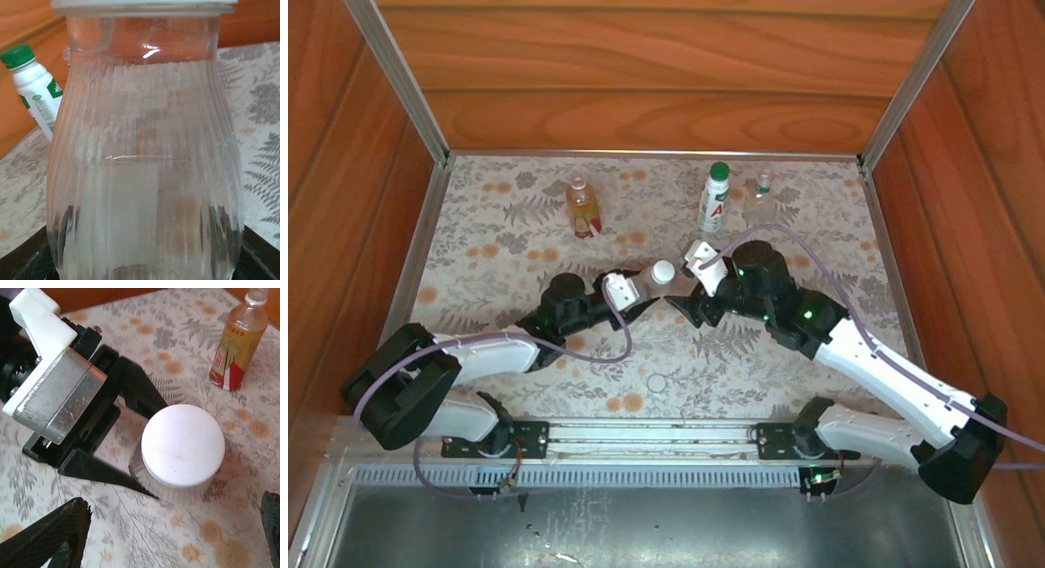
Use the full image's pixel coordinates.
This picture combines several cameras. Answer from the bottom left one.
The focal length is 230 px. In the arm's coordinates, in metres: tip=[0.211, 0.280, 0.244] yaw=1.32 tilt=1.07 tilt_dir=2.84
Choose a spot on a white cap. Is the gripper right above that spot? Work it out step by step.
White cap: at (182, 442)
Going straight down, the gripper lands at: (160, 558)
Gap right in the image ≈ 0.003 m
Gap up in the image ≈ 0.026 m
Image right, in the arm's axes = (cos(yaw), sin(yaw)) = (cos(1.32), sin(1.32)) = (0.248, 0.969)
Image up, in the arm's axes = (-sin(yaw), cos(yaw)) = (-0.969, 0.248)
Move = gap right × image right + gap up × image up = 0.003 × (0.248, 0.969) + 0.026 × (-0.969, 0.248) = (-0.024, 0.009) m
Goal = tip + move = (0.211, 0.280) + (-0.024, 0.009) = (0.187, 0.289) m
Length of the move = √((-0.024)² + 0.009²) = 0.026 m
Lined up (within 0.02 m)? 0.026 ≥ 0.02, so no
